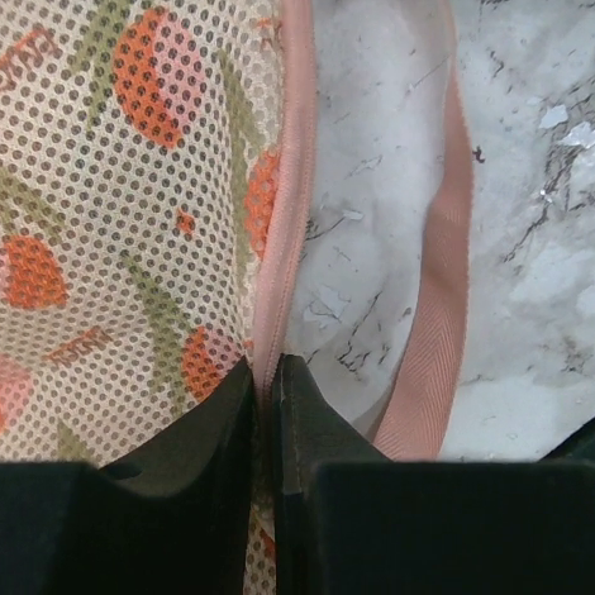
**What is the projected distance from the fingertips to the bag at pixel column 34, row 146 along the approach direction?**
2.9 centimeters

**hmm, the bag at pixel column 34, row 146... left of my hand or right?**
left

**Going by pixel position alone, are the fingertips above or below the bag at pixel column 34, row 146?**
below

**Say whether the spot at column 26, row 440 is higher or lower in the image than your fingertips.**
lower

